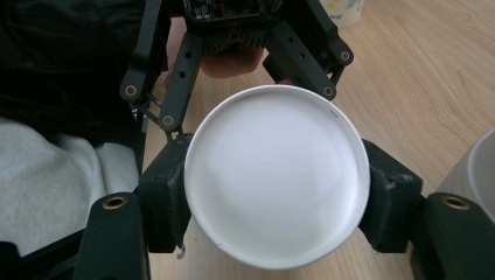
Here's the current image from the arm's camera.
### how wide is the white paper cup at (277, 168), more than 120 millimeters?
No.

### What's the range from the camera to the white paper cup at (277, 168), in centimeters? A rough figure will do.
8 centimeters.

